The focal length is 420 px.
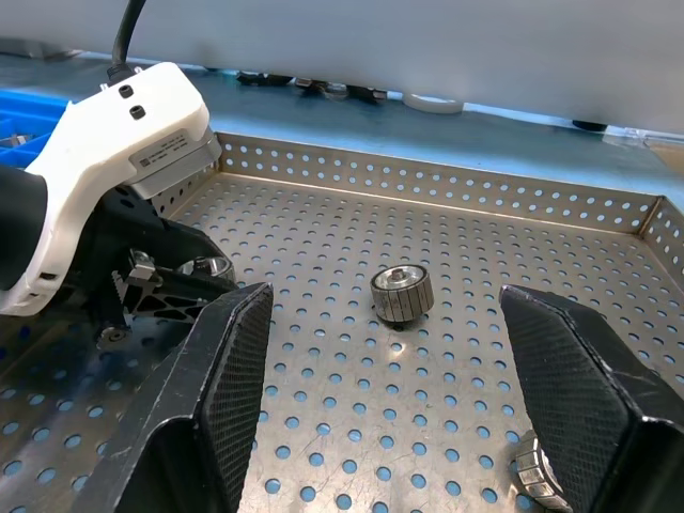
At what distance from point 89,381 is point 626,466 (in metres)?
0.216

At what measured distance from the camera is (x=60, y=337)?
21.9cm

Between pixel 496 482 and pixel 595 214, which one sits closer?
pixel 496 482

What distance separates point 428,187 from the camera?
0.377 m

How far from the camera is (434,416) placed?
199 mm

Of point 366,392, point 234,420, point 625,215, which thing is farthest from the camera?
point 625,215

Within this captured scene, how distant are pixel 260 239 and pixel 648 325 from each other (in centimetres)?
26.6

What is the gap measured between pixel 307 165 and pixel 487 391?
253mm

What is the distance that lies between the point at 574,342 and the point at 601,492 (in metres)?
0.023

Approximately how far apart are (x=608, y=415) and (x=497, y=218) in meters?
0.330

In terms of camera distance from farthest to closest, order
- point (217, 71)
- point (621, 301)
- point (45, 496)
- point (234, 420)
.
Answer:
point (217, 71)
point (621, 301)
point (45, 496)
point (234, 420)

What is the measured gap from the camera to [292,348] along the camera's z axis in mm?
226

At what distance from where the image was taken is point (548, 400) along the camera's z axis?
0.264 ft

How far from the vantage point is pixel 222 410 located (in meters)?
0.066

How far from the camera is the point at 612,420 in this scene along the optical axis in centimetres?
6.1

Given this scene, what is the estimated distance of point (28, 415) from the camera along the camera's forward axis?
183mm

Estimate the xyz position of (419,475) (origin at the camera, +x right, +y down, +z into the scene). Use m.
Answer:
(0.034, 0.090, 0.176)

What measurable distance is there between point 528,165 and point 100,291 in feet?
1.462

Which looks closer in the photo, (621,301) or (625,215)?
(621,301)

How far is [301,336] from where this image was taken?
0.768 ft

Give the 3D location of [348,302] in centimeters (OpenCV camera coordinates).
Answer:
(0.6, 2.7, 26.2)

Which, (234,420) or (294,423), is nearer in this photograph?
(234,420)

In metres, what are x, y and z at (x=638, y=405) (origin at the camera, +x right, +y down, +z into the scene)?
(0.042, 0.020, 0.058)
